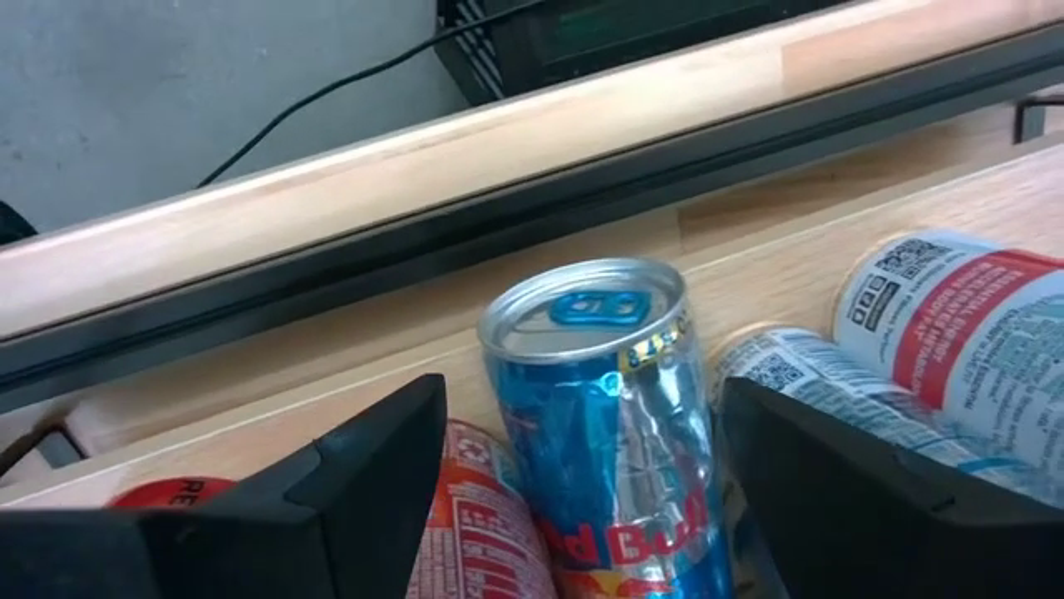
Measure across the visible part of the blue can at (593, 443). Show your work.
True size: about 4.9 cm
Edge pixels: (518, 460), (710, 417)
Size in pixels = sqrt((710 - 518)^2 + (460 - 417)^2) = 197 px
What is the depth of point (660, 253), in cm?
19.9
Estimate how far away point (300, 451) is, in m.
0.07
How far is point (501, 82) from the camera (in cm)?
49.6
